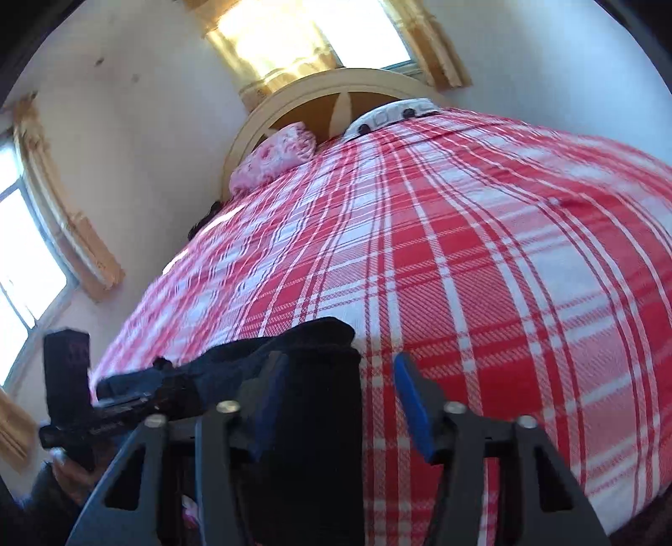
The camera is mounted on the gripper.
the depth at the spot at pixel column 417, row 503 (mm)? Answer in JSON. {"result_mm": 95}
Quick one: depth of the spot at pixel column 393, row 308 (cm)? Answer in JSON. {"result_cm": 17.7}
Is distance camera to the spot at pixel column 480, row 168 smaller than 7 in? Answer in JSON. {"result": false}
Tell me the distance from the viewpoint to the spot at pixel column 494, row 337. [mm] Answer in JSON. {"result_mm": 129}
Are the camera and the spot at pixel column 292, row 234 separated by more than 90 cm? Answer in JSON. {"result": false}
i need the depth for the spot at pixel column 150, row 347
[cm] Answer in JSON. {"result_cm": 41.4}
